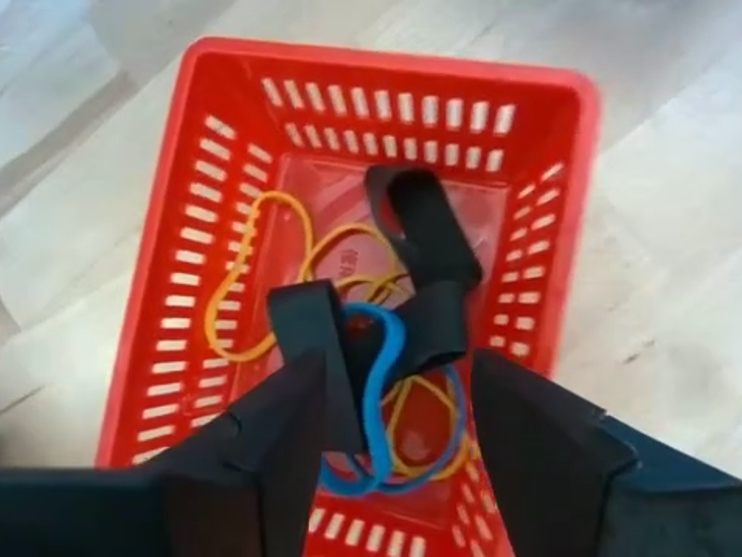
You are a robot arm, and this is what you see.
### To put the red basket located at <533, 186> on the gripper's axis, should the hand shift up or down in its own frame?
up

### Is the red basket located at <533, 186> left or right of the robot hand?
right

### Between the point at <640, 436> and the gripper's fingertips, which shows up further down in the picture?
the point at <640, 436>

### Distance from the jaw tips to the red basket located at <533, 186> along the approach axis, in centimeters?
6 centimeters

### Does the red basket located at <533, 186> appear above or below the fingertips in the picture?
above

